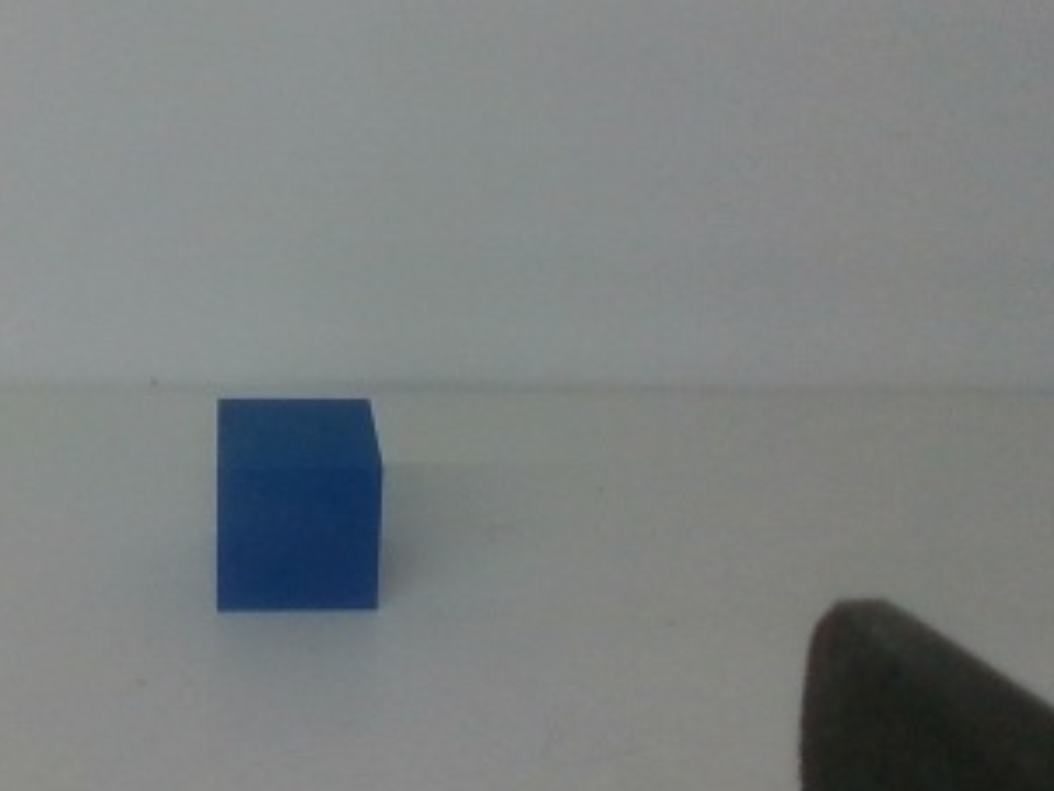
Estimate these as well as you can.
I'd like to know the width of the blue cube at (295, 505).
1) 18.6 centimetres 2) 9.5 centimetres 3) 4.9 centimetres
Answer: 3
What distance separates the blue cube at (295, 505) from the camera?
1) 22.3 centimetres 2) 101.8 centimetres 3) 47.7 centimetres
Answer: 3
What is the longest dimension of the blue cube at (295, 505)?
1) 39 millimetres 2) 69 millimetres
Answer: 2
